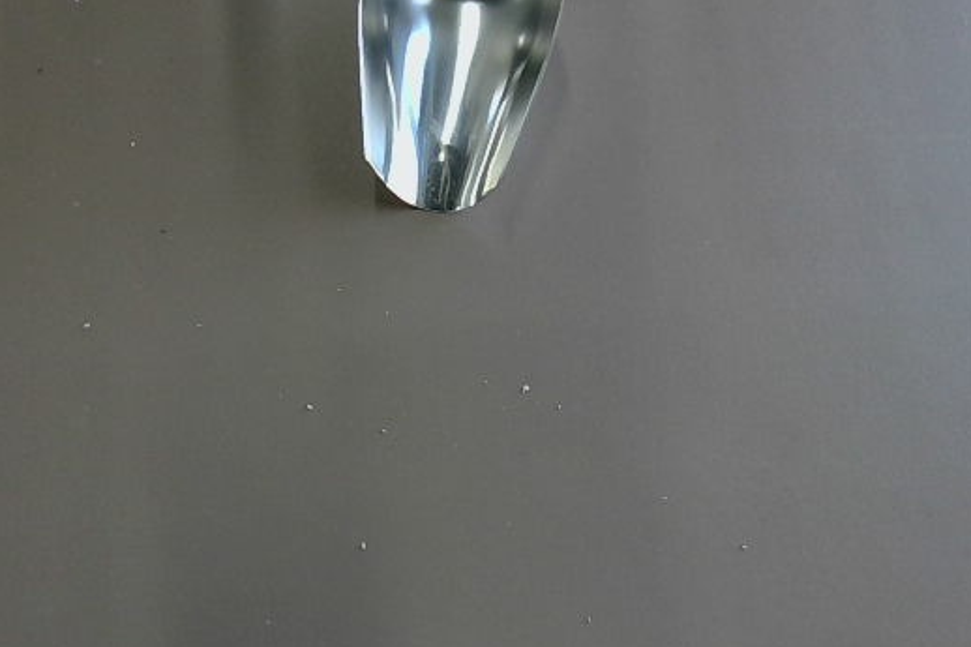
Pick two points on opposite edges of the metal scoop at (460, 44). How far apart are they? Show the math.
Real size ≈ 9.2 cm
Endpoints: (358, 44), (552, 44)
Size in the image = 552 - 358 = 194 px
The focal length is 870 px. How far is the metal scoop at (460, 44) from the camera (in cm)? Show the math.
Distance = focal length × real size / size in the image = 870 × 9.2 / 194 = 41.3 cm
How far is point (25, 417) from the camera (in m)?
0.413
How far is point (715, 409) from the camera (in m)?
0.401
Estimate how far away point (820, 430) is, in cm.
39.8
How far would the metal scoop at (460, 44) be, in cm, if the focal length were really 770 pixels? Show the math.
Distance = focal length × real size / size in the image = 770 × 9.2 / 194 = 36.5 cm
